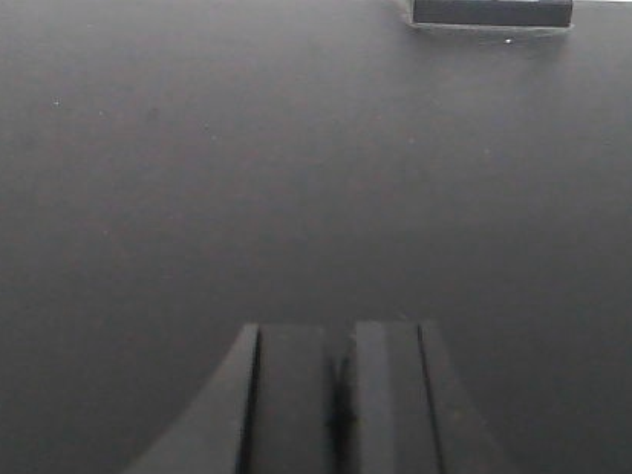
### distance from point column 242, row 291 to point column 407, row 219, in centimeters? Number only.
10.8

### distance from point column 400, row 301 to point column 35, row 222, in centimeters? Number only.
20.2

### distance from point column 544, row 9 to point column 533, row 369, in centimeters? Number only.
46.6

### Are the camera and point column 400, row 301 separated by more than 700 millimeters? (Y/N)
N.

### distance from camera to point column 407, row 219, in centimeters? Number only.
41.9

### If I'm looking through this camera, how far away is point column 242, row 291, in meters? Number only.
0.364

